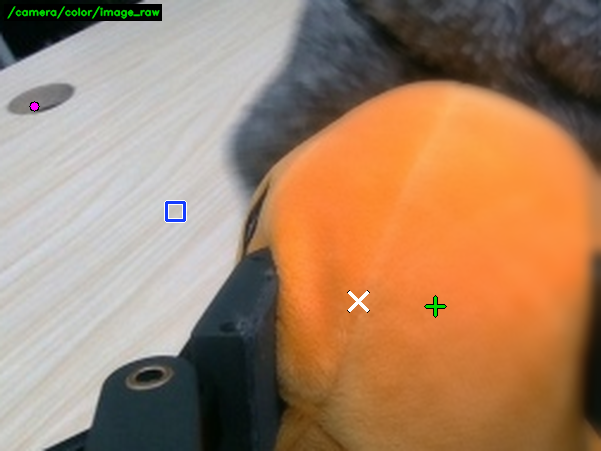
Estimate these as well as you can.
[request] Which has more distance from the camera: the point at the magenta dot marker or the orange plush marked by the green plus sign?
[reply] the point at the magenta dot marker
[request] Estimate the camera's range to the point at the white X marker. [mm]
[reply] ~76 mm
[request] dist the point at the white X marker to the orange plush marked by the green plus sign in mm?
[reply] ~11 mm
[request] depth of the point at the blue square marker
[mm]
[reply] ~311 mm
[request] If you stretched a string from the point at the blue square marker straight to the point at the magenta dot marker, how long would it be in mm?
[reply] ~204 mm
